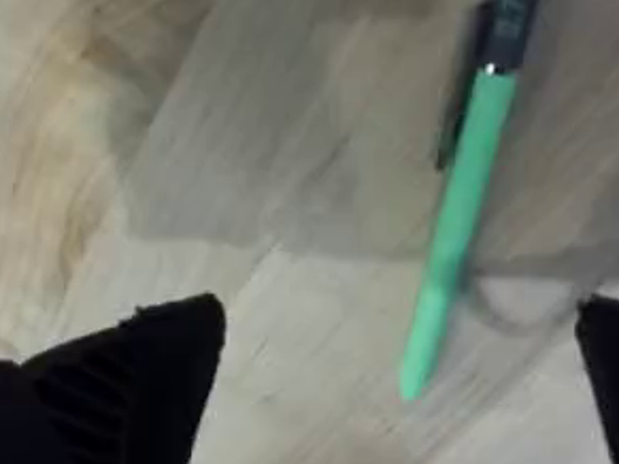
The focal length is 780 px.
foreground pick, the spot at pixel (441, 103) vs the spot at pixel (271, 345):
the spot at pixel (441, 103)
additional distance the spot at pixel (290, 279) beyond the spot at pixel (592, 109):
4.5 cm
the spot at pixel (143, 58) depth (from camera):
20.6 cm
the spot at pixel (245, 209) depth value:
22.5 cm
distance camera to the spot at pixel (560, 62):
18.6 cm
